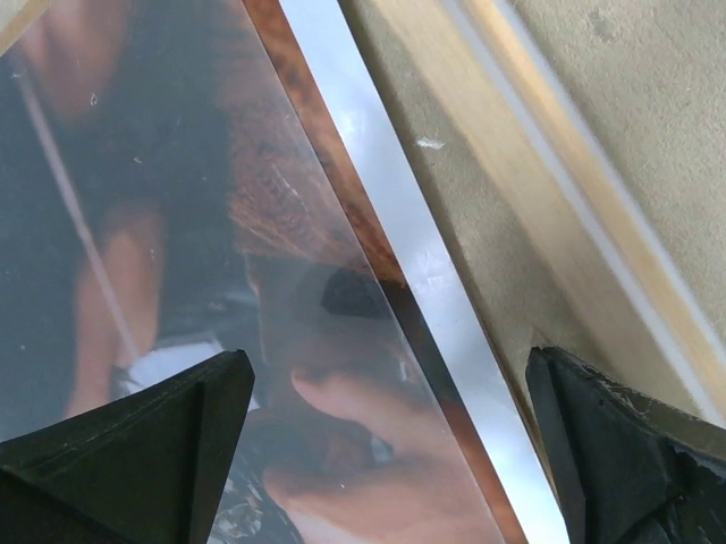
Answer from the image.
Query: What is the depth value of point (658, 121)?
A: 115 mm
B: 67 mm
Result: A
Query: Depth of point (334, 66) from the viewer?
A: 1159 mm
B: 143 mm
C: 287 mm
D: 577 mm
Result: B
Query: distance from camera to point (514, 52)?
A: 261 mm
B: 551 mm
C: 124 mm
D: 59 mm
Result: C
